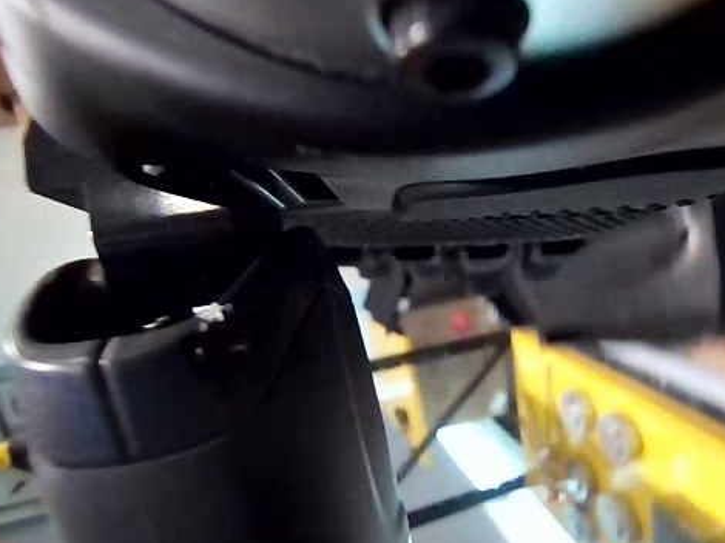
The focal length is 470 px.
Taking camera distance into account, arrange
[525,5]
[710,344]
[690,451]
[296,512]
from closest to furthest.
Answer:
[525,5]
[296,512]
[710,344]
[690,451]

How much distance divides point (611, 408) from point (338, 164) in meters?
0.841

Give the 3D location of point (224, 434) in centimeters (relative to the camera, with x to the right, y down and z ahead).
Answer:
(-1.7, 2.0, 5.7)

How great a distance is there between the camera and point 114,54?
0.173 feet

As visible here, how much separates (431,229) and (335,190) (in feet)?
0.073

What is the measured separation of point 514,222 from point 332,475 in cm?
5.3

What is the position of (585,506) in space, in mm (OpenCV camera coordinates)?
(423, 446, 819)

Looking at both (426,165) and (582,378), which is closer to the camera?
(426,165)

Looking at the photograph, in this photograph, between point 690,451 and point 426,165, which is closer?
point 426,165

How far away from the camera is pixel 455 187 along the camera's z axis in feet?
0.230

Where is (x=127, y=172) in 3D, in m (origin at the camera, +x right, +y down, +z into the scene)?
(-0.030, -0.013, 0.065)

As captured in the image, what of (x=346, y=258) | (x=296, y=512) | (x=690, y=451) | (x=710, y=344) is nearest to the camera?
(x=296, y=512)

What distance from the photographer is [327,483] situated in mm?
70

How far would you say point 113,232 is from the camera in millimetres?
67

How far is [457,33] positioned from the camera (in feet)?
0.146

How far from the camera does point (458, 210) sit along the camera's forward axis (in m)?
0.078

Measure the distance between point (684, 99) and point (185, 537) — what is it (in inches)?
3.06

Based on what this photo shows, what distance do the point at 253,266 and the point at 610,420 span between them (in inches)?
33.59

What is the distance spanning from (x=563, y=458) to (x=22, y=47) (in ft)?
3.289

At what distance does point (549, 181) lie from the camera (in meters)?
0.070

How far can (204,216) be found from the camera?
0.067 metres

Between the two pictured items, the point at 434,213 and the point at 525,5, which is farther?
the point at 434,213

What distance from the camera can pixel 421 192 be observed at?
0.072 m
